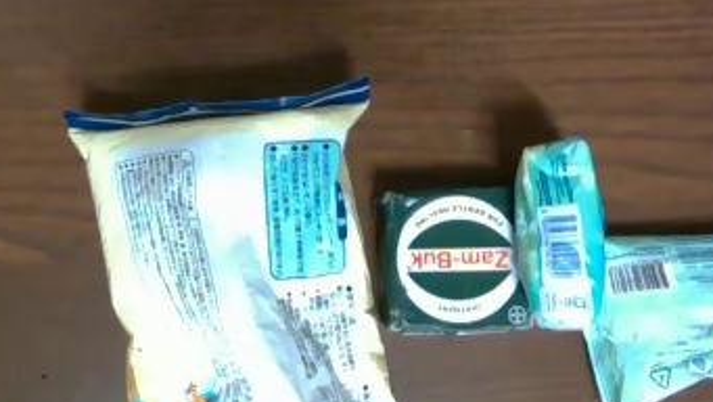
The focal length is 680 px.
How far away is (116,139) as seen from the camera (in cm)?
28.0

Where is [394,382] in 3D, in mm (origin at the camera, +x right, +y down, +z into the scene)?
(16, 84, 323)

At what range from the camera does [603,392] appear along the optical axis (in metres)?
0.33

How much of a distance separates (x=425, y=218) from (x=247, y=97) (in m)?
0.10

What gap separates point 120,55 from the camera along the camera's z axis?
12.61 inches

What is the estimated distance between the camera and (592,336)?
12.83 inches

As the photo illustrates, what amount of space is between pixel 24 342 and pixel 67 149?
9.4cm

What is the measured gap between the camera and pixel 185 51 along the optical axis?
32.6 cm

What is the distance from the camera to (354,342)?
0.976 ft

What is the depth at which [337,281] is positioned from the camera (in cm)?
29.8

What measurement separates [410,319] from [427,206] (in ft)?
0.16

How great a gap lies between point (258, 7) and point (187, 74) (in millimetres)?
49

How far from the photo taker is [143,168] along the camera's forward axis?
0.912 feet

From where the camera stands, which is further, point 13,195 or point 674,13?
point 674,13

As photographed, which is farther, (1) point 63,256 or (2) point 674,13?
(2) point 674,13

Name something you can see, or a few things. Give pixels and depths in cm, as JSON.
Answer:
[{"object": "chip bag", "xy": [254, 350], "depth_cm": 27.5}]

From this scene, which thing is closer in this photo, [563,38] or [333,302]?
[333,302]

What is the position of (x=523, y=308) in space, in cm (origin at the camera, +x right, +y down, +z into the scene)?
(7.1, 4.7, 31.0)
